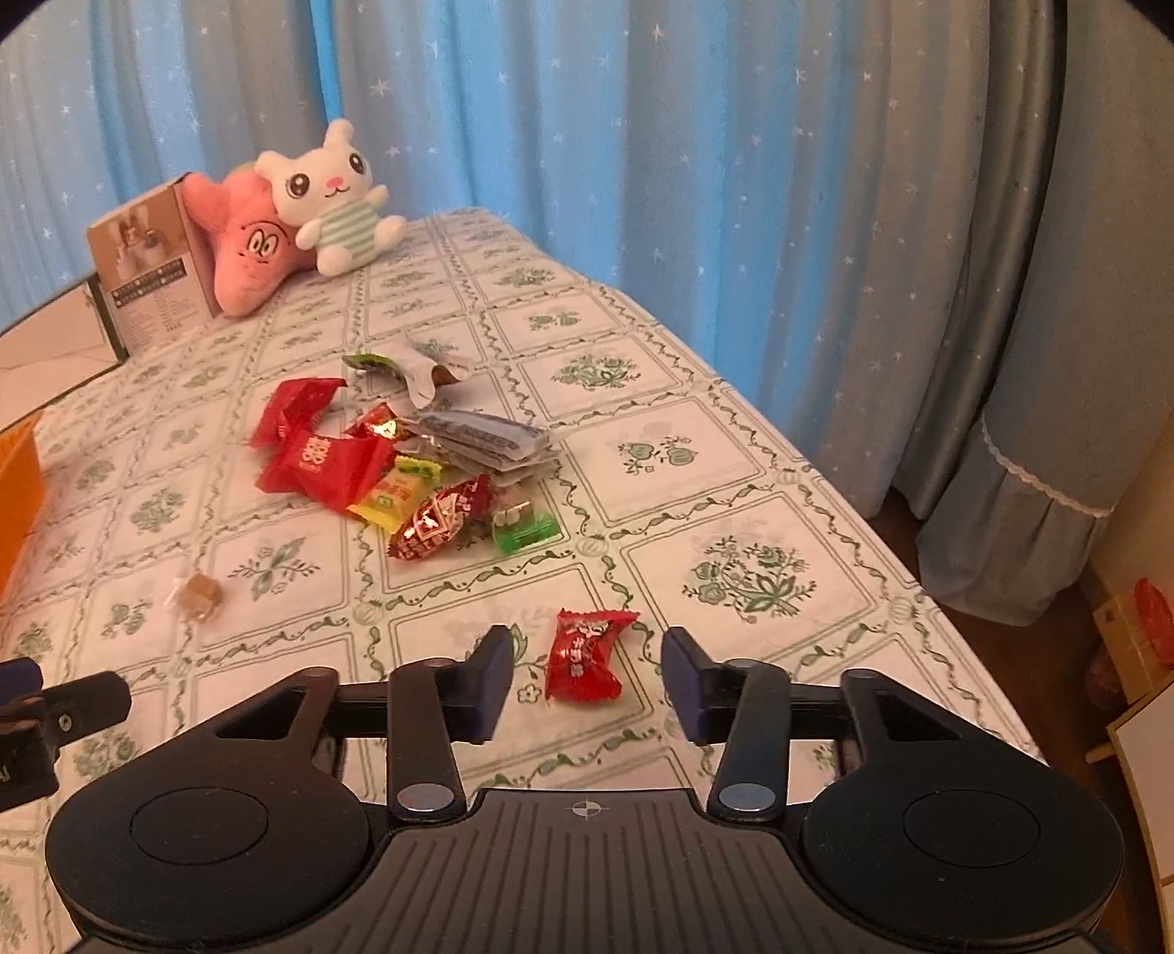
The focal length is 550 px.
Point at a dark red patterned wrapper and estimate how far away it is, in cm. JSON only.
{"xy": [442, 514], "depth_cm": 23.3}
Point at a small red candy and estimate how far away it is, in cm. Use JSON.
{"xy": [299, 402], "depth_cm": 30.5}
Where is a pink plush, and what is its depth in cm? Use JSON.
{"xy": [254, 249], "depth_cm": 49.8}
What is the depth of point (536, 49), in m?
0.60
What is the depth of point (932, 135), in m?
0.64
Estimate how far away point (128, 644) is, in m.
0.21
